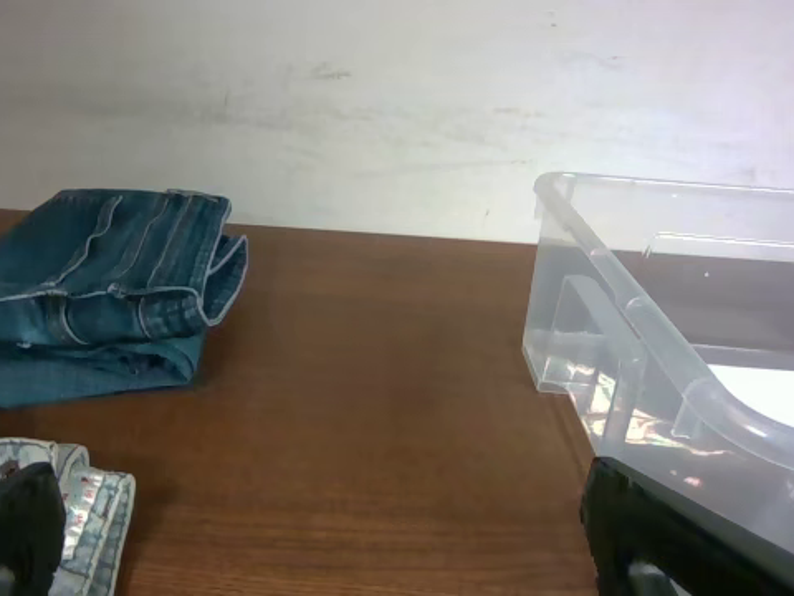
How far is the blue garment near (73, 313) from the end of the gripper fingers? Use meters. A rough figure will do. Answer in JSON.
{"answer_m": 0.30}
